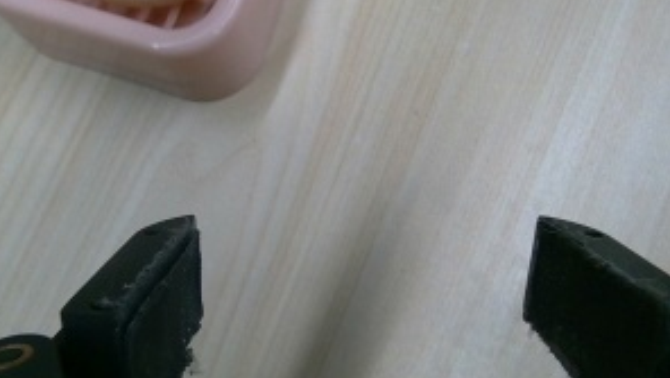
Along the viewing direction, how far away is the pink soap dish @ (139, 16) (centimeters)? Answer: I'd say 13.7 centimeters.
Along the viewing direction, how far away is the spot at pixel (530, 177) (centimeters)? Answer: I'd say 16.2 centimeters.
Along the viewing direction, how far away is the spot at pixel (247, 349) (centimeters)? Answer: I'd say 15.2 centimeters.
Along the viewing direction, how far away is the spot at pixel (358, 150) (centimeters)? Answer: I'd say 16.2 centimeters.
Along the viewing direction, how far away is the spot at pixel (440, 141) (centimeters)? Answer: I'd say 16.3 centimeters.
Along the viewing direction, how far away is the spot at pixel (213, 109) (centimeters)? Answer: I'd say 16.3 centimeters.
